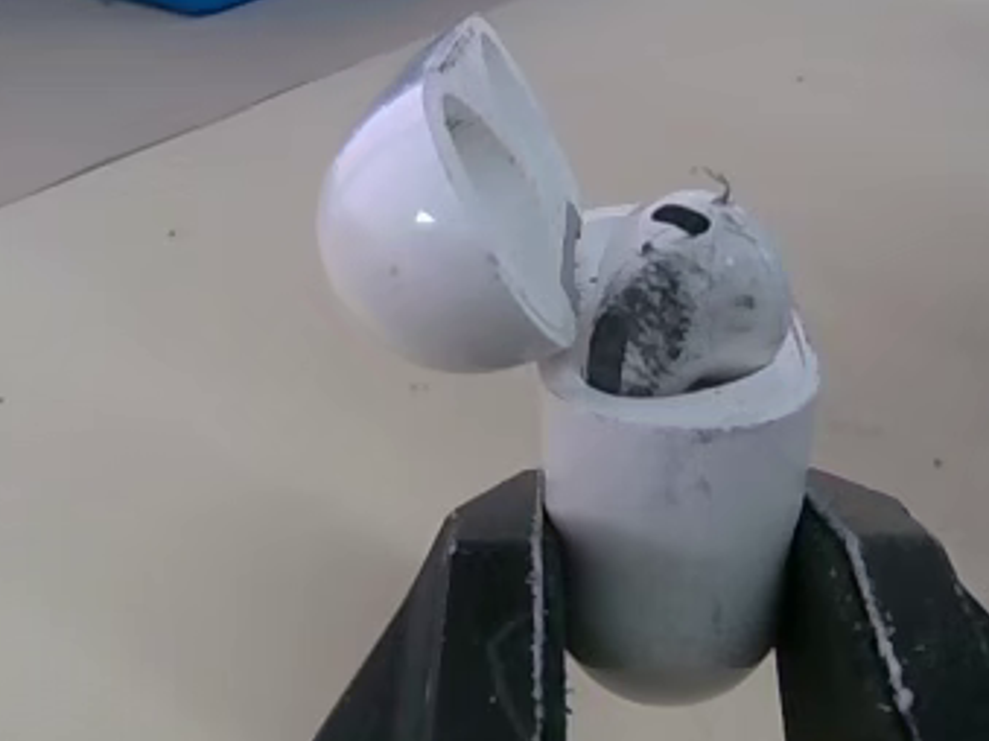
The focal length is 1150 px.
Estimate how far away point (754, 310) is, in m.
0.079
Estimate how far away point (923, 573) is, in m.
0.076
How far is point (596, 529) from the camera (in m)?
0.080
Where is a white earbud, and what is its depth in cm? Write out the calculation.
Position in the image: (692, 304)
Endpoints: (588, 316), (780, 268)
Size in the image = sqrt((780 - 588)**2 + (316 - 268)**2) = 198 px
Actual size ~ 1.4 cm
Depth = focal length * actual size / size in the image = 1150 * 1.4 / 198 = 8.1 cm
